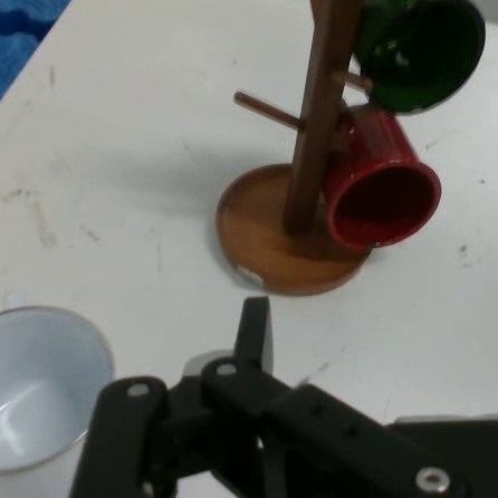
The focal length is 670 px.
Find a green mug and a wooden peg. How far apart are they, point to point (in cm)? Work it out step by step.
Green mug: at (421, 34), depth ~ 51.8 cm
Wooden peg: at (242, 98), depth ~ 49.2 cm
Difference across the image ~ 14.5 cm
Depth difference = 51.8 - 49.2 = 2.6 cm
Total distance = sqrt(difference across the image**2 + depth difference**2) = sqrt(14.5**2 + 2.6**2) = 14.7 cm
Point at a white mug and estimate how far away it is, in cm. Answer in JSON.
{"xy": [29, 370], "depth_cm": 48.4}
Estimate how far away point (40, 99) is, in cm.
70.0
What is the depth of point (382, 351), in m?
0.568
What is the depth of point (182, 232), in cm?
61.7
